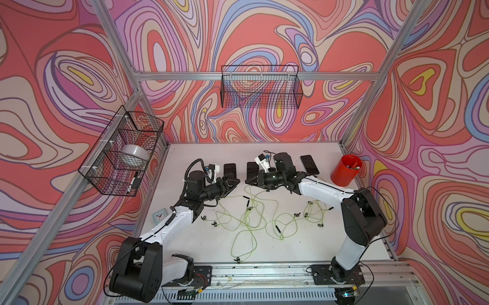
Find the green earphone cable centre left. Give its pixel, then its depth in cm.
(242, 259), 79.6 cm
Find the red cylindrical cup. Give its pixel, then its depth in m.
(349, 166), 1.013 m
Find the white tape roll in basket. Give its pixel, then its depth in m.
(137, 150), 0.753 m
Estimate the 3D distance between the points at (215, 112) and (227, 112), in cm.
7.1
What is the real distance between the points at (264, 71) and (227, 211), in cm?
71.9
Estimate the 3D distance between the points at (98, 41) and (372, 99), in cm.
127.1
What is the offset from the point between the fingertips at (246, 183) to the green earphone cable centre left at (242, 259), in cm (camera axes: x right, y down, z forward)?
-1.7, 32.3, -3.7
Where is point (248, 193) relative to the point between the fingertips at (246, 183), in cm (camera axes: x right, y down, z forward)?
1.1, 7.3, 14.3
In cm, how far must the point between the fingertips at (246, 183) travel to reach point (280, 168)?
18.3
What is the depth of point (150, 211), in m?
0.935
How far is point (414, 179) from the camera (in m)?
0.735
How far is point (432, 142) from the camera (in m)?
0.664
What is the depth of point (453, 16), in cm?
59.9
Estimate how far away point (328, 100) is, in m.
1.049
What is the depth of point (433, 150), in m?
0.662
